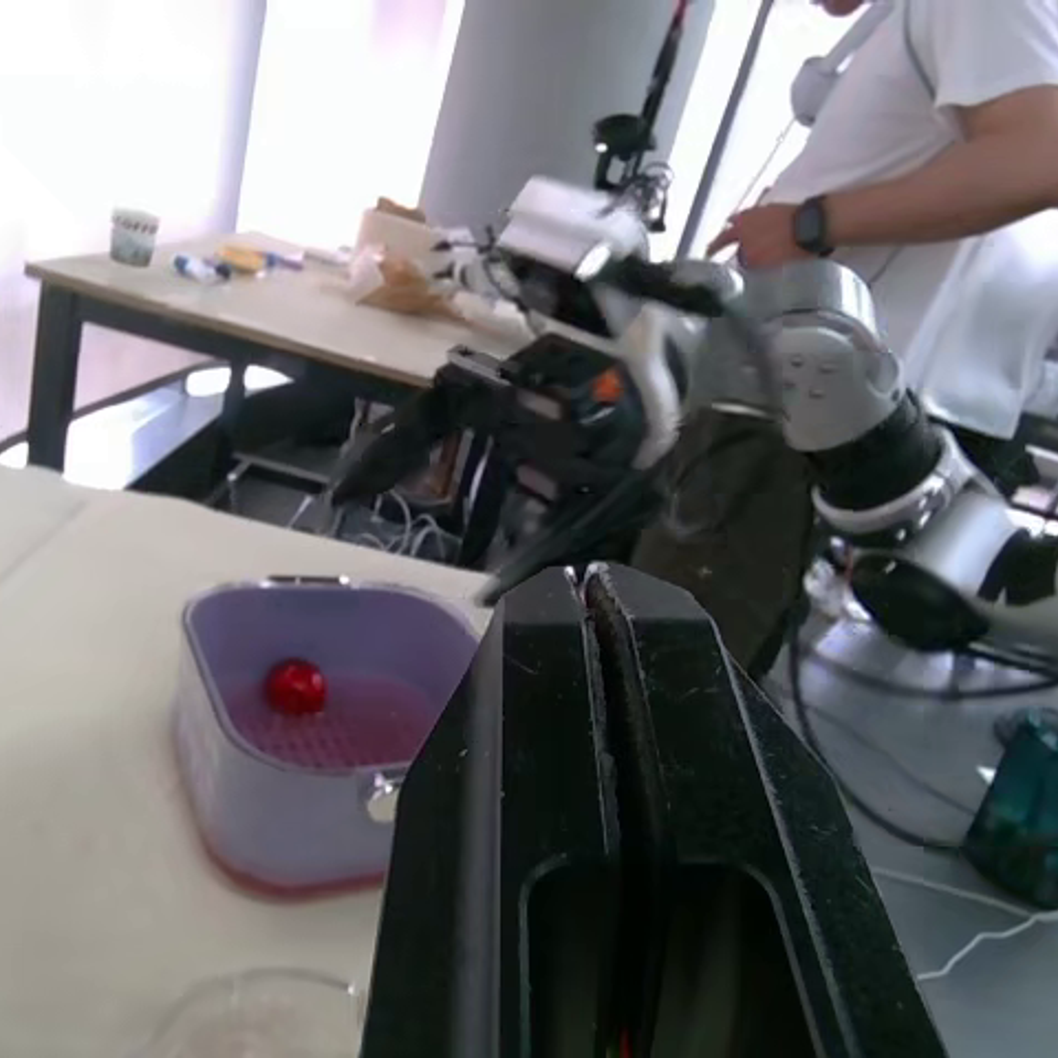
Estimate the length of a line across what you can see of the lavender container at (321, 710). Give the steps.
Actual size ≈ 15.1 cm
Endpoints: (303, 894), (334, 580)
Size in the image = √((334 − 303)² + (894 − 580)²) = 316 px
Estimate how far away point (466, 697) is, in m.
0.073
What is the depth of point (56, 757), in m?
0.388
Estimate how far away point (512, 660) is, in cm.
7.2
